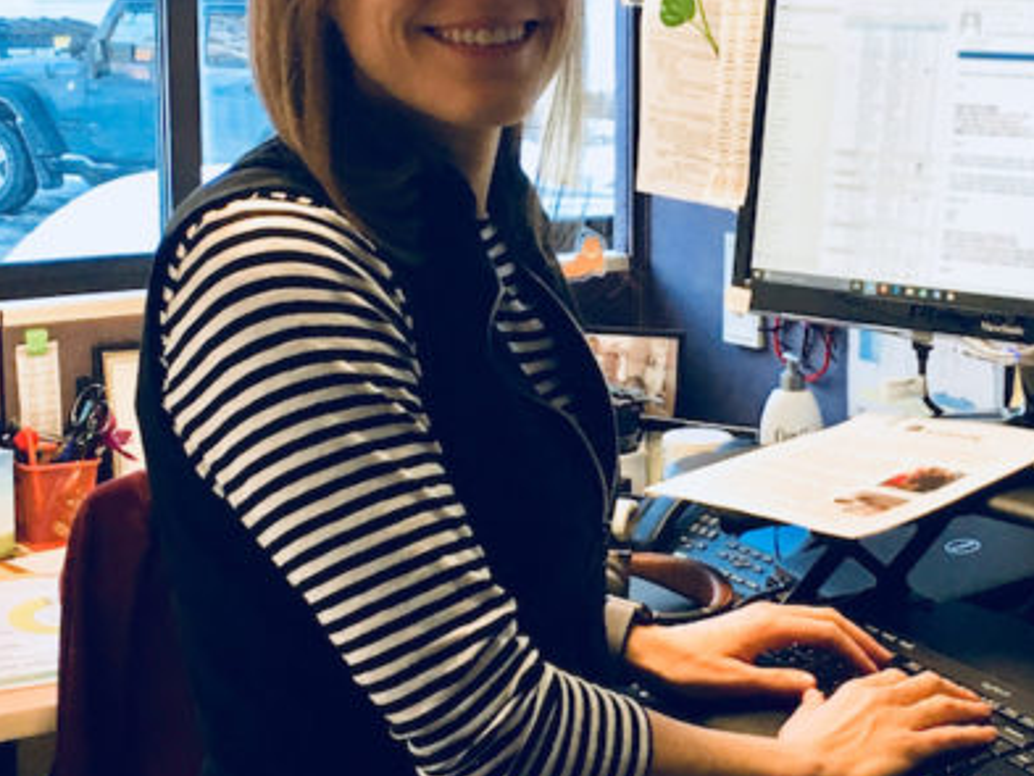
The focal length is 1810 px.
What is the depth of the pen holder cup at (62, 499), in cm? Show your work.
Opposite edges: (57, 461), (57, 547)
Physical span across the line of sight ~ 9.7 cm
Span in the image = 547 - 461 = 86 px
Distance from the camera = focal length * physical span / span in the image = 1810 * 9.7 / 86 = 204.2 cm
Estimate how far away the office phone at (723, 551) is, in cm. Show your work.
Opposite edges: (629, 532), (801, 574)
Physical span across the line of sight ~ 15.5 cm
Span in the image = sqrt((801 - 629)**2 + (574 - 532)**2) = 177 px
Distance from the camera = focal length * physical span / span in the image = 1810 * 15.5 / 177 = 158.5 cm
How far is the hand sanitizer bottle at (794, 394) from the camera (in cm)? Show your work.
Opposite edges: (788, 354), (788, 440)
Physical span across the line of sight ~ 10.2 cm
Span in the image = 440 - 354 = 86 px
Distance from the camera = focal length * physical span / span in the image = 1810 * 10.2 / 86 = 214.7 cm
